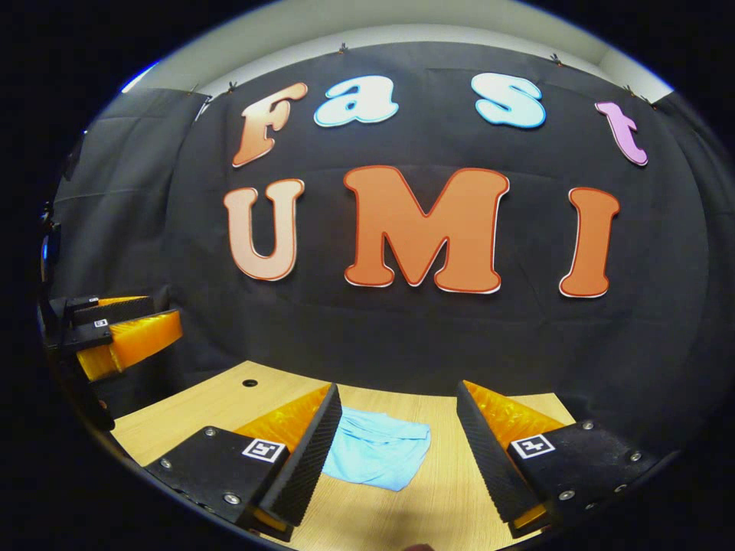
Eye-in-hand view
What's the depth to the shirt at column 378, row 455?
approximately 0.371 m

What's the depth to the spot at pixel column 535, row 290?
approximately 0.462 m

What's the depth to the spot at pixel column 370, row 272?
approximately 0.577 m

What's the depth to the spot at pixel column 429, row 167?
approximately 0.495 m

